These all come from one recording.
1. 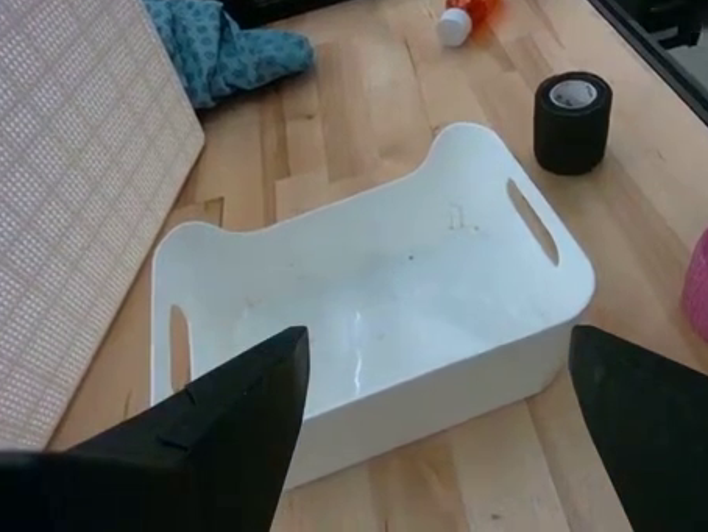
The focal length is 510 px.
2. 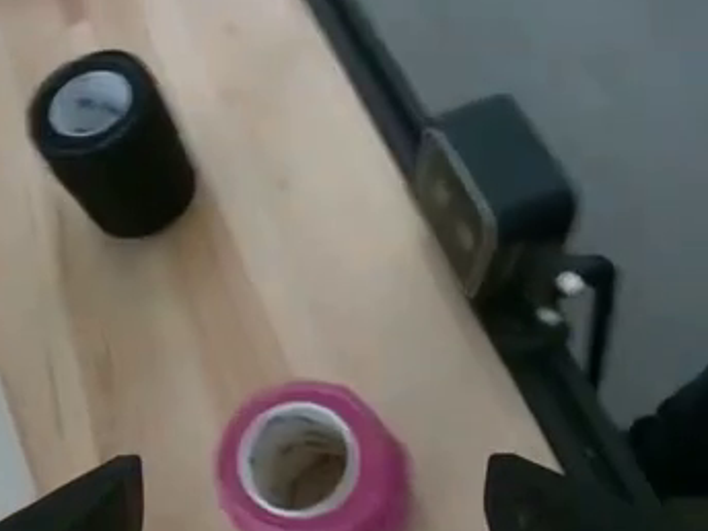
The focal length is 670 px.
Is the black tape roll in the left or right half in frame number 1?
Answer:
Right.
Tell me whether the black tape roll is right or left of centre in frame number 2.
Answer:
Left.
